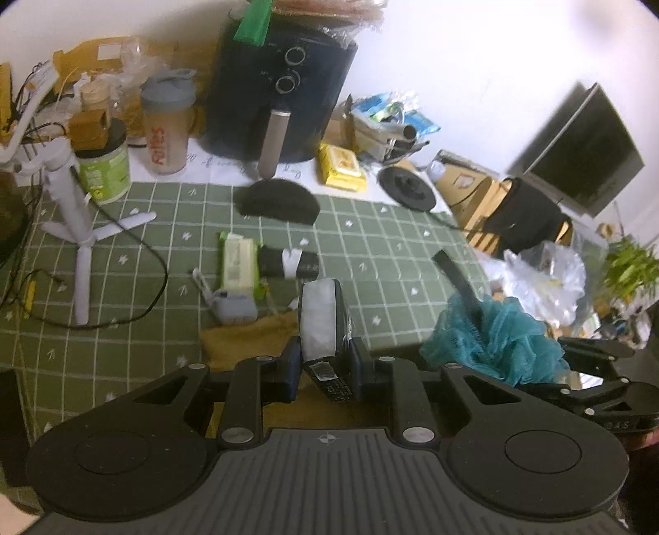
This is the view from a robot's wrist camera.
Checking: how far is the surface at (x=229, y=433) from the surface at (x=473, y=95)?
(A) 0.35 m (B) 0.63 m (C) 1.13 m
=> C
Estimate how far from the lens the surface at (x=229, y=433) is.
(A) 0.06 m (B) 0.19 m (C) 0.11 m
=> A
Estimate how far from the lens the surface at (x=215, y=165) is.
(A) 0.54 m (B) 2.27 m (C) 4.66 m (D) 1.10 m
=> A
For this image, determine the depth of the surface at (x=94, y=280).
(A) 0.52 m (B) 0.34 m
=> B
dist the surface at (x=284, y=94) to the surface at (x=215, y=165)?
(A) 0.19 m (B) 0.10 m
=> A
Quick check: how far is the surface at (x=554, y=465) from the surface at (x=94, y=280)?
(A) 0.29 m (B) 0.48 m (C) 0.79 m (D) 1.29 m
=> B
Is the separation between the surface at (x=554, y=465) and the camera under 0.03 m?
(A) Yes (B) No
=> B
